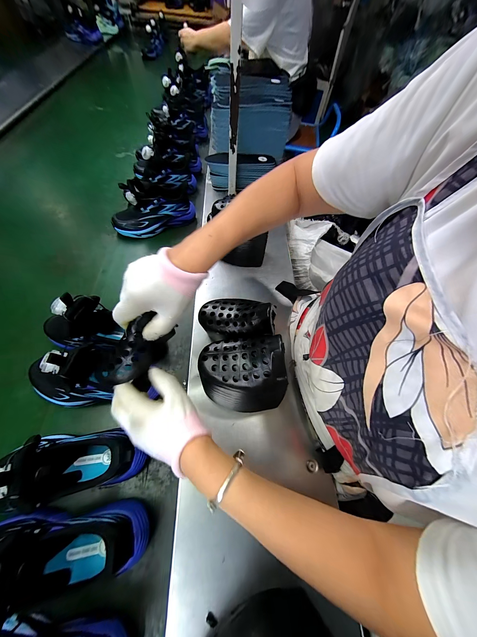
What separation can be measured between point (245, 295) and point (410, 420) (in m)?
0.380

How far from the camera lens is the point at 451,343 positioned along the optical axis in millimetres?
142

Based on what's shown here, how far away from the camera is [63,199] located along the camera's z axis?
0.940 meters

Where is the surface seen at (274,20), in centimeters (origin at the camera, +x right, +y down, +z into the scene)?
(14.2, -117.9, 83.4)

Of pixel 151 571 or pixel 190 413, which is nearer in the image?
pixel 190 413

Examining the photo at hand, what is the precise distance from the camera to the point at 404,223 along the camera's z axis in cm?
17.9

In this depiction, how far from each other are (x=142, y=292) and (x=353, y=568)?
313 millimetres

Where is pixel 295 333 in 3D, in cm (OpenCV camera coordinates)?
(11.0, 2.9, 40.5)

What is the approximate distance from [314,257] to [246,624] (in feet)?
2.642

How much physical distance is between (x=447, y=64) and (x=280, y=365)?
30.3 cm

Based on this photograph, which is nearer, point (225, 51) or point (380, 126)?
point (380, 126)

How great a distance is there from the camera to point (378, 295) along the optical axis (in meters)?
0.184

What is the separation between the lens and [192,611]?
0.849ft

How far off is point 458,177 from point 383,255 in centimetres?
6.6

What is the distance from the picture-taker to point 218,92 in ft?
1.935

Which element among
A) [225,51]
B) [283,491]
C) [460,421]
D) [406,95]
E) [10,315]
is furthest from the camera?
[225,51]

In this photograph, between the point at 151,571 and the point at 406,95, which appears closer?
the point at 406,95

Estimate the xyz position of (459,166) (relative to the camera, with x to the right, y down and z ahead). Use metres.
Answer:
(0.162, -0.111, 0.154)

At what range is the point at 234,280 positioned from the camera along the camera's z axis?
19.70 inches

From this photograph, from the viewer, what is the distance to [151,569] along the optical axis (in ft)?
0.945

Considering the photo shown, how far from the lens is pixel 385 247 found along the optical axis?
7.18 inches

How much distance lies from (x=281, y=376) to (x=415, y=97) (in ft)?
0.989

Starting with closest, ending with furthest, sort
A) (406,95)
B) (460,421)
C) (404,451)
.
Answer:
1. (460,421)
2. (404,451)
3. (406,95)
